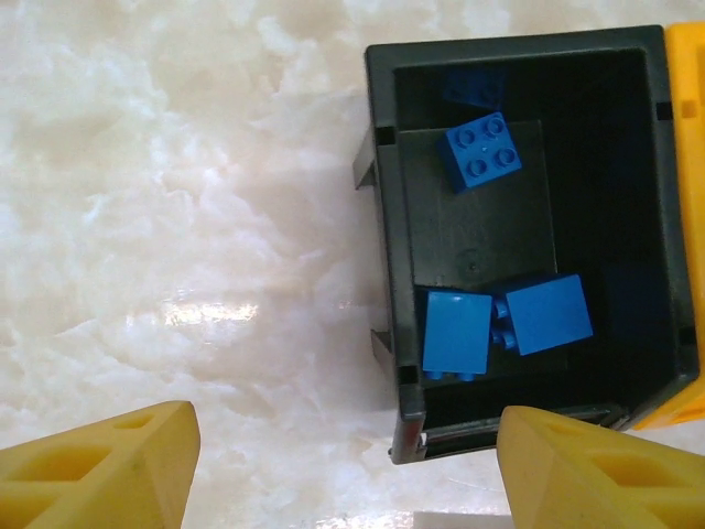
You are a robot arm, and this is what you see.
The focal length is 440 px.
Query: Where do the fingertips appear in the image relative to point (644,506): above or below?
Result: The fingertips appear above point (644,506) in the image.
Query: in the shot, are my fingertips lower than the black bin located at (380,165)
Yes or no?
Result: Yes.
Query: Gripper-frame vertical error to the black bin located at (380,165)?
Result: You'd move 0.035 m up.
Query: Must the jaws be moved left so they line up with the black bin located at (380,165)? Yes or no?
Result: no
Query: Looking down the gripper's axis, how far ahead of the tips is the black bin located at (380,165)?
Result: Around 0.093 m to go.
